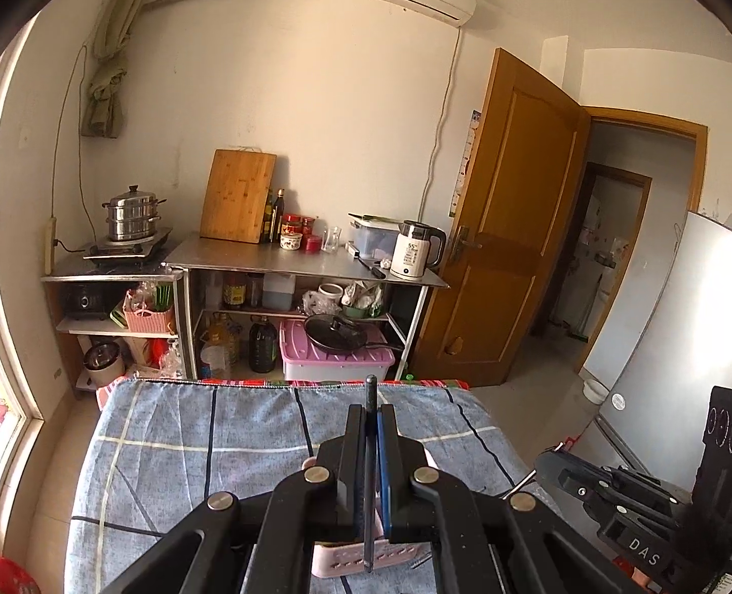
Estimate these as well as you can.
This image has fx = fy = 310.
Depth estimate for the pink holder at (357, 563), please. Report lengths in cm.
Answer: 27 cm.
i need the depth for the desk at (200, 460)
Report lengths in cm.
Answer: 38 cm.
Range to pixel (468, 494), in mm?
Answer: 65 mm.
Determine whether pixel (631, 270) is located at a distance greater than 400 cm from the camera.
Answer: No.
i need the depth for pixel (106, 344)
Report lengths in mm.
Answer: 1125 mm.
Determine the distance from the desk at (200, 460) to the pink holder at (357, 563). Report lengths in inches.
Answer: 11 in.
